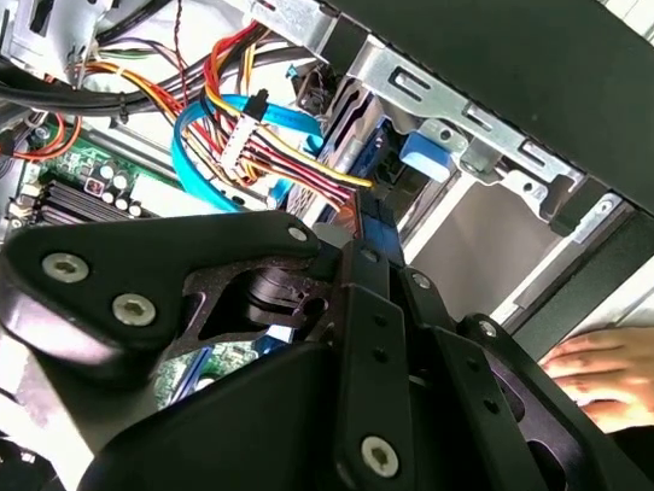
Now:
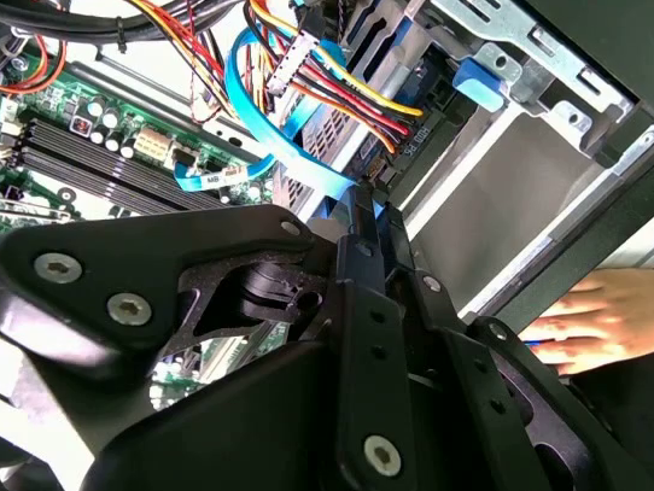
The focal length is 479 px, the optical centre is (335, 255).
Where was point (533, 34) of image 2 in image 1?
[468, 111]
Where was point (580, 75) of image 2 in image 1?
[522, 148]
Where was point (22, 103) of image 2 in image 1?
[44, 166]
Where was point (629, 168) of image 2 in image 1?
[589, 235]
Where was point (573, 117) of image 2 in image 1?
[528, 186]
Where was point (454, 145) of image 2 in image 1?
[414, 211]
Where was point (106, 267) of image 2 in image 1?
on the gripper
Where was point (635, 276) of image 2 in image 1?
out of view
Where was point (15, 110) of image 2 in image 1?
[37, 173]
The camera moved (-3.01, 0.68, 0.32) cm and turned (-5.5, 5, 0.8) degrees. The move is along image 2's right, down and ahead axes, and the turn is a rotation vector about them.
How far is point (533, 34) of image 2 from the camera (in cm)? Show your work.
In image 1: (468, 111)
Lens distortion: small
Without the rotation = (468, 111) rotated by (5.5, -5, -0.8) degrees = (425, 61)
Parallax in x = 425 − 533 = -108 px
Pixels from centre = 425 − 335 = 90 px
Depth = (focal length × move right − pixels from centre × move ahead) ÷ parallax = (479 × (-3.01) − 90 × 0.32) ÷ (-108) = (-1441.79 − 28.8) ÷ (-108) = -1470.59 ÷ (-108) = 13.6 cm
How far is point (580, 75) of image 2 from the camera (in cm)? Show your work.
In image 1: (522, 148)
Lens distortion: small
Without the rotation = (522, 148) rotated by (5.5, -5, -0.8) degrees = (478, 100)
Parallax in x = 478 − 580 = -102 px
Pixels from centre = 478 − 335 = 143 px
Depth = (focal length × move right − pixels from centre × move ahead) ÷ parallax = (479 × (-3.01) − 143 × 0.32) ÷ (-102) = (-1441.79 − 45.76) ÷ (-102) = -1487.55 ÷ (-102) = 14.6 cm
